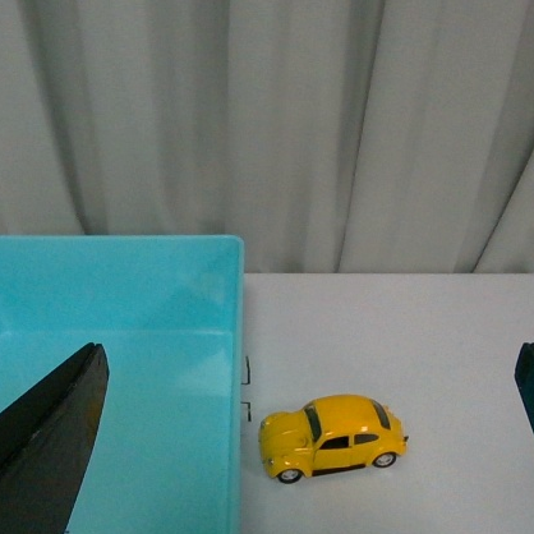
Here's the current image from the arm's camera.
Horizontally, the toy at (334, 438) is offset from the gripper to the right.
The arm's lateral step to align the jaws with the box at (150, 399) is 9.6 cm to the left.
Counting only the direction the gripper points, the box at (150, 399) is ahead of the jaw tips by 21.7 cm.
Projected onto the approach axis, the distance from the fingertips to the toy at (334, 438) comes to 15.5 cm.
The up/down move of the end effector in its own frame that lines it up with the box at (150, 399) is 25.0 cm down.
